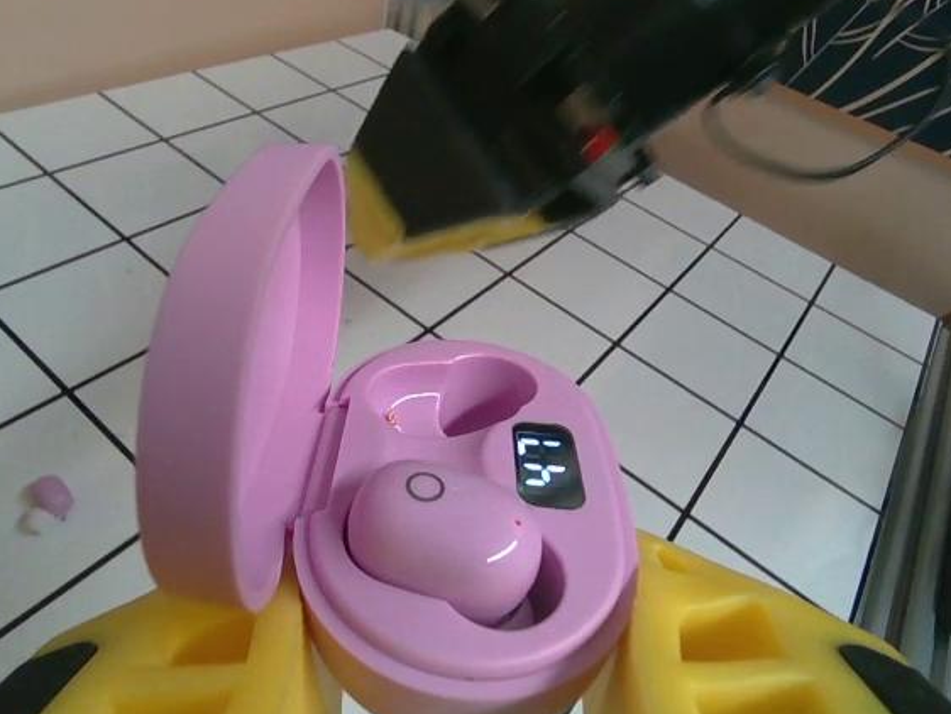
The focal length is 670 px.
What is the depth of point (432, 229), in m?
0.20
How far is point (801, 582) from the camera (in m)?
0.38
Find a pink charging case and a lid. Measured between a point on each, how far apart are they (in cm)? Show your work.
Pink charging case: at (264, 256), depth ≈ 6.0 cm
Lid: at (246, 329), depth ≈ 5.5 cm
Offset in the image plane ≈ 0.7 cm
Depth offset = 6.0 - 5.5 = 0.5 cm
Total distance = sqrt(offset in the image plane^2 + depth offset^2) = sqrt(0.7^2 + 0.5^2) = 0.9 cm
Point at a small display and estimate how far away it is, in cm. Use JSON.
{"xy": [545, 459], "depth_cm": 8.6}
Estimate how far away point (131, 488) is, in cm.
33.6
